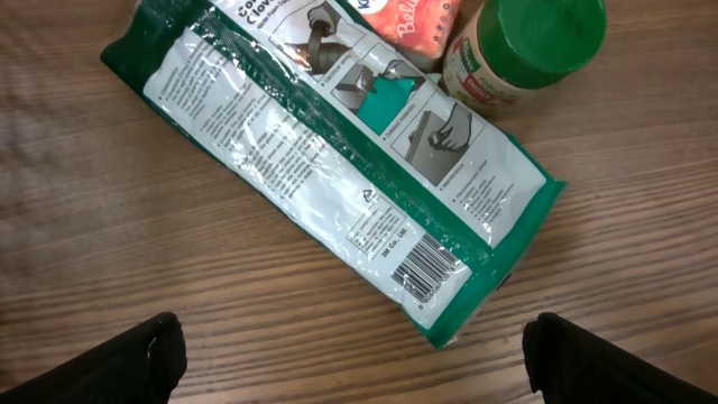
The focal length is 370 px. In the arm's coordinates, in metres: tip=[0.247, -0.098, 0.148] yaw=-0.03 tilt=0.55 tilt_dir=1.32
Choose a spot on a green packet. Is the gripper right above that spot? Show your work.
Green packet: at (405, 183)
Where the gripper would land: (327, 268)
Gap right in the image: about 0.044 m
Gap up in the image: about 0.055 m
Image right, in the arm's axes = (cos(yaw), sin(yaw)) = (cos(-0.03), sin(-0.03)) = (1.000, -0.030)
Image up, in the arm's axes = (-sin(yaw), cos(yaw)) = (0.030, 1.000)
Move = gap right * image right + gap up * image up = 0.044 * (1.000, -0.030) + 0.055 * (0.030, 1.000) = (0.046, 0.054) m
Goal = tip + move = (0.247, -0.098) + (0.046, 0.054) = (0.293, -0.044) m
Length of the move = sqrt(0.046^2 + 0.054^2) = 0.071 m
Lined up (within 0.02 m)? 0.071 >= 0.02, so no
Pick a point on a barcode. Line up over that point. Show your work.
Barcode: at (422, 273)
Where the gripper would land: (327, 268)
Gap right in the image: about 0.058 m
Gap up in the image: about 0.000 m
Image right, in the arm's axes = (cos(yaw), sin(yaw)) = (cos(-0.03), sin(-0.03)) = (1.000, -0.030)
Image up, in the arm's axes = (-sin(yaw), cos(yaw)) = (0.030, 1.000)
Move = gap right * image right + gap up * image up = 0.058 * (1.000, -0.030) + 0.000 * (0.030, 1.000) = (0.058, -0.002) m
Goal = tip + move = (0.247, -0.098) + (0.058, -0.002) = (0.305, -0.100) m
Length of the move = sqrt(0.058^2 + (-0.002)^2) = 0.058 m
Lined up before moving (within 0.02 m)? 0.058 >= 0.02, so no
